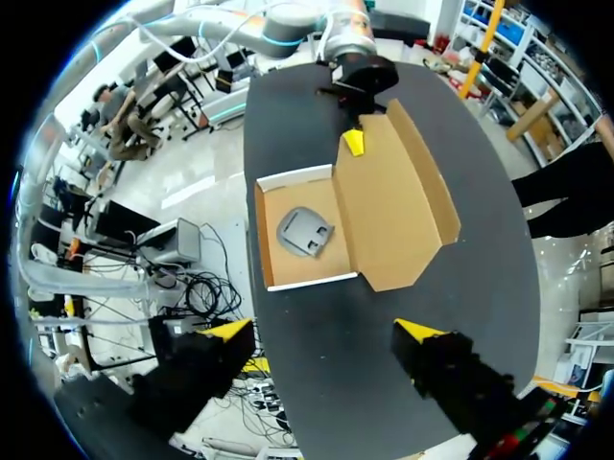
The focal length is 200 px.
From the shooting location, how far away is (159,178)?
4.654 ft

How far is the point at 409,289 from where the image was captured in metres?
0.326

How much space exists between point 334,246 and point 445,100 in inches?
24.16

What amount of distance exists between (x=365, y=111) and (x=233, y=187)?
49.08 inches

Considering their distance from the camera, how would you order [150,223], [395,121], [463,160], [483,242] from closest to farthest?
1. [395,121]
2. [483,242]
3. [463,160]
4. [150,223]

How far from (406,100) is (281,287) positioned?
584 mm

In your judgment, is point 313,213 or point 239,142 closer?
point 313,213

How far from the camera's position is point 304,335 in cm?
32.3

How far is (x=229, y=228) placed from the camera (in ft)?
3.587

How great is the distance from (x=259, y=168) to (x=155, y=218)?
1597mm

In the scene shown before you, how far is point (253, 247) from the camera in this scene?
36.5cm

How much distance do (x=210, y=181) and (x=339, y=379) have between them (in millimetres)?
1532

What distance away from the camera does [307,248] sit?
0.334 meters

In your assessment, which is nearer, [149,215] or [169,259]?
[169,259]

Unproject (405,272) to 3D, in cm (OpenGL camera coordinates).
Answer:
(9.8, -3.2, -21.6)

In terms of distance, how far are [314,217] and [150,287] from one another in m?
1.034

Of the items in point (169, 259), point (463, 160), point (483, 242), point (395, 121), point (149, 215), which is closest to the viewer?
point (395, 121)

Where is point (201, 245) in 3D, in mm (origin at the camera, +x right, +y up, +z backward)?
(-724, -3, -1075)

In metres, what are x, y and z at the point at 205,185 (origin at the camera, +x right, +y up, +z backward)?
(-0.886, 0.463, -1.320)

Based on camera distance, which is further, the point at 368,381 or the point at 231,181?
the point at 231,181

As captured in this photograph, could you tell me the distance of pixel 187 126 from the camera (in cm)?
152.7

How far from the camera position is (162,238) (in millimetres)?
822

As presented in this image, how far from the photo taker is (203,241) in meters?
1.081
